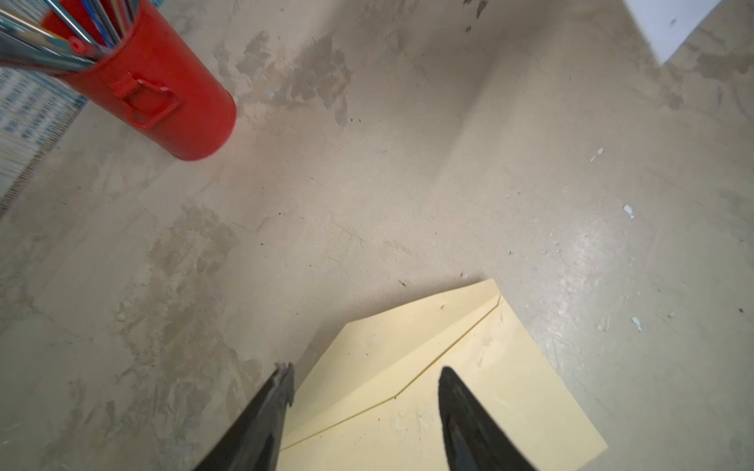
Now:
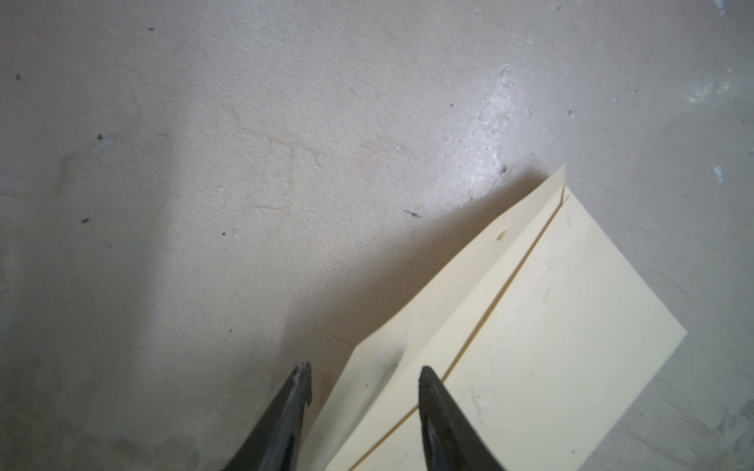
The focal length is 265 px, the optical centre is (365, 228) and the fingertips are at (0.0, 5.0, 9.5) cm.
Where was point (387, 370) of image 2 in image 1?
[363, 353]
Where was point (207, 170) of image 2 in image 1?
[313, 236]
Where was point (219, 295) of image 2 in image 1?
[298, 294]
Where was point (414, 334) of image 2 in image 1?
[379, 339]
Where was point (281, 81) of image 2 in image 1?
[355, 206]
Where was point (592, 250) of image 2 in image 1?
[519, 345]
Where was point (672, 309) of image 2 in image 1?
[593, 420]
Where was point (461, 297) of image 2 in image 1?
[418, 338]
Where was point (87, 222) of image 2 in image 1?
[262, 245]
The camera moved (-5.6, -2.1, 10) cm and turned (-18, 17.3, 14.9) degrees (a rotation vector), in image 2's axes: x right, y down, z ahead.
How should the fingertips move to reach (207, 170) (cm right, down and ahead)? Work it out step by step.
Same point in image 1: (313, 236)
Lens distortion: small
Without the rotation = (313, 236) rotated by (18, -17.3, -14.9) degrees = (211, 174)
Shift in x = 211 − 207 = 4 px, too small to triangulate
Depth by eye ≈ 10.8 cm
Right of the camera ≈ -6.4 cm
Down from the camera ≈ -2.2 cm
Offset = (right, down, depth) − fingertips = (-6.4, -2.2, 10.8) − (0.0, 5.0, 9.5) = (-6.4, -7.2, 1.3) cm
Between the fingers? no
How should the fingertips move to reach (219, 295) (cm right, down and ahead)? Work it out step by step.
Same point in image 1: (298, 294)
Lens distortion: small, but non-square pixels can throw off triangulation
Depth by eye ≈ 11.3 cm
Right of the camera ≈ -6.2 cm
Down from the camera ≈ 2.7 cm
Offset = (right, down, depth) − fingertips = (-6.2, 2.7, 11.3) − (0.0, 5.0, 9.5) = (-6.2, -2.3, 1.8) cm
Between the fingers? no
